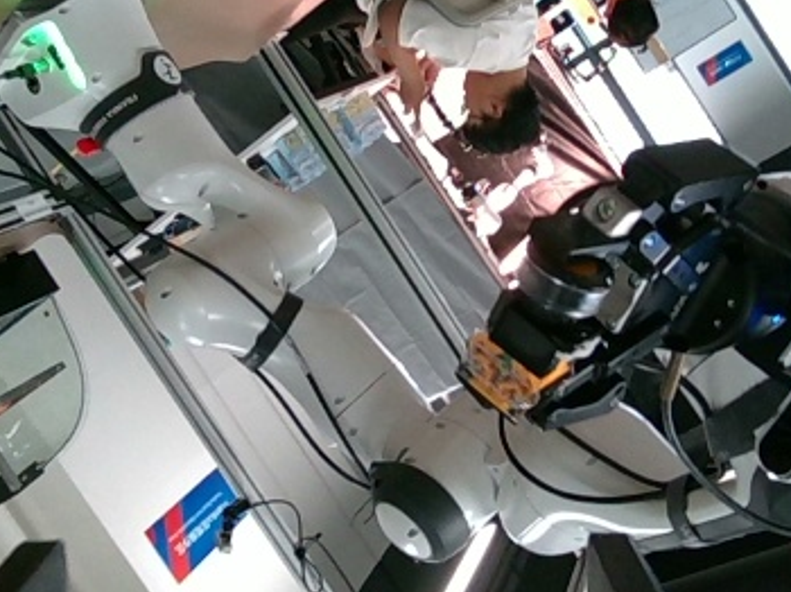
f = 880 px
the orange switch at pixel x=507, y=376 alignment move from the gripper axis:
right 7.9 centimetres; down 5.9 centimetres
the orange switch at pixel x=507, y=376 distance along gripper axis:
34.6 centimetres
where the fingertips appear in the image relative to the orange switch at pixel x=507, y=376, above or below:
below
